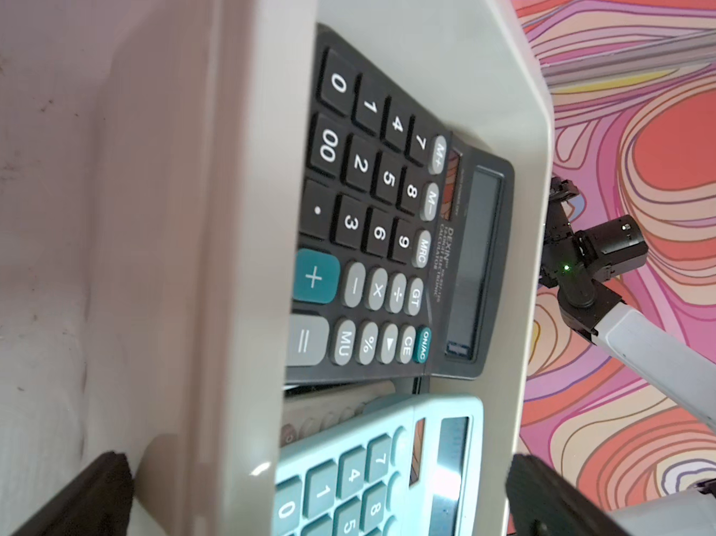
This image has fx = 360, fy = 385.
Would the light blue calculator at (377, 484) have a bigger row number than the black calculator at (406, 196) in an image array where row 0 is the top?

Yes.

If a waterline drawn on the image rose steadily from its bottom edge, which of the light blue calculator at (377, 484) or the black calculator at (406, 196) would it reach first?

The light blue calculator.

